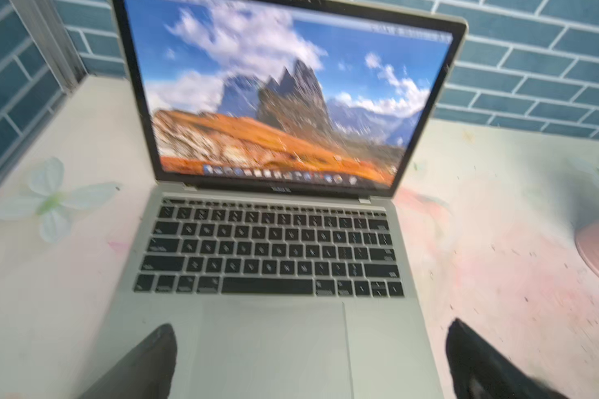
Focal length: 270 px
- Which direction, left or right, aligns the end effector with the laptop located at 287,85?
- Left
- In the wrist camera, up or down from the end effector centerline, how far is the laptop located at 287,85, in cm?
- Up: 3.6cm
